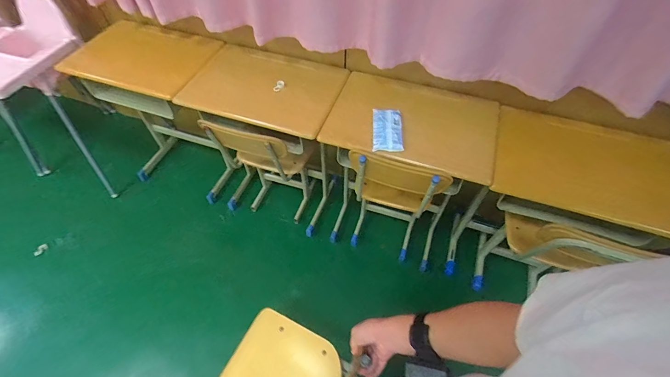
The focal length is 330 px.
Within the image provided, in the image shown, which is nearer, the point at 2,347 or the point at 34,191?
the point at 2,347

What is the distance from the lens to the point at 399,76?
129.7cm

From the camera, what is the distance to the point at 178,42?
1586 mm

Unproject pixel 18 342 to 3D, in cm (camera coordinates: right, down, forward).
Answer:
(-151.8, 73.8, 157.5)

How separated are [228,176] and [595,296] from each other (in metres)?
1.895

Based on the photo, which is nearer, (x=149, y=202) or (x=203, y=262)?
(x=203, y=262)

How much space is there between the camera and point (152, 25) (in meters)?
1.631

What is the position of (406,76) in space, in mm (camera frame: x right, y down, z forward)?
(281, -442, 1290)

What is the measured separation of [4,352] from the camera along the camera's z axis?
1.546m

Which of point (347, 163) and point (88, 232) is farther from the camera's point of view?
point (88, 232)

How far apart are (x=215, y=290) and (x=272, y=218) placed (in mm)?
486

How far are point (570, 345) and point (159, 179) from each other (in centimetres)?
223.5

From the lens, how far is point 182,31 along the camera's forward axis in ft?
5.107

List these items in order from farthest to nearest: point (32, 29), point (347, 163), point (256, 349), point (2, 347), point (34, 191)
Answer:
point (34, 191)
point (32, 29)
point (2, 347)
point (347, 163)
point (256, 349)

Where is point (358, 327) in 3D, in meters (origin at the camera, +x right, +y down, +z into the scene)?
(0.045, 0.268, 0.635)

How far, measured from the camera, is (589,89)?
3.639 feet

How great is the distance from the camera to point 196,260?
5.894ft

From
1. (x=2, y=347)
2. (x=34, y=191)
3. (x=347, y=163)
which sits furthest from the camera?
(x=34, y=191)

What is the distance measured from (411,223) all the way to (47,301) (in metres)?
1.907

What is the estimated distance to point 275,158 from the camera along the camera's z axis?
130.9 centimetres

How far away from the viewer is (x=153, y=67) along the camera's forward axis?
1.633 meters

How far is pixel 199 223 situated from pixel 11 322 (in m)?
0.957

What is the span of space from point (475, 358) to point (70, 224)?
2.291 meters
